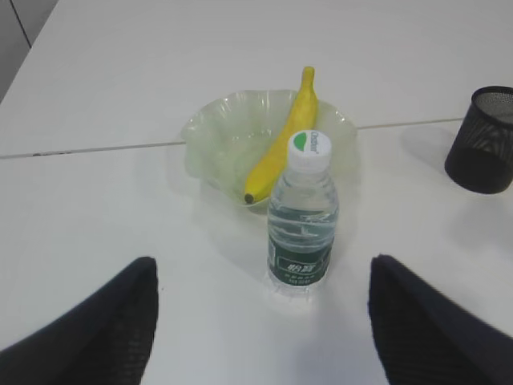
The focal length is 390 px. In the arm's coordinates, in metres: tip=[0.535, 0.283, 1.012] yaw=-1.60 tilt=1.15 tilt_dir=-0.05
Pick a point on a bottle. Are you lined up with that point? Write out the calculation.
Bottle: pixel (303, 204)
Where the gripper would land if lowered vertically: below the picture
Offset right in the picture ~ 0.037 m
Offset up in the picture ~ 0.138 m
Picture right, in the arm's axes = (cos(yaw), sin(yaw)) = (cos(-1.60), sin(-1.60)) = (-0.029, -1.000)
Picture up, in the arm's axes = (-sin(yaw), cos(yaw)) = (1.000, -0.029)
Move = offset right * picture right + offset up * picture up = 0.037 * (-0.029, -1.000) + 0.138 * (1.000, -0.029) = (0.137, -0.041) m
Target = tip + move = (0.535, 0.283) + (0.137, -0.041) = (0.672, 0.242) m
Length of the move = sqrt(0.137**2 + (-0.041)**2) = 0.143 m
Lined up (within 0.02 m)? 0.143 >= 0.02, so no
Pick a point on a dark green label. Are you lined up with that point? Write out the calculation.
Dark green label: pixel (298, 269)
Where the gripper would land if lowered vertically: below the picture
Offset right in the picture ~ 0.040 m
Offset up in the picture ~ 0.127 m
Picture right, in the arm's axes = (cos(yaw), sin(yaw)) = (cos(-1.60), sin(-1.60)) = (-0.029, -1.000)
Picture up, in the arm's axes = (-sin(yaw), cos(yaw)) = (1.000, -0.029)
Move = offset right * picture right + offset up * picture up = 0.040 * (-0.029, -1.000) + 0.127 * (1.000, -0.029) = (0.126, -0.044) m
Target = tip + move = (0.535, 0.283) + (0.126, -0.044) = (0.661, 0.239) m
Length of the move = sqrt(0.126**2 + (-0.044)**2) = 0.133 m
Lined up (within 0.02 m)? 0.133 >= 0.02, so no
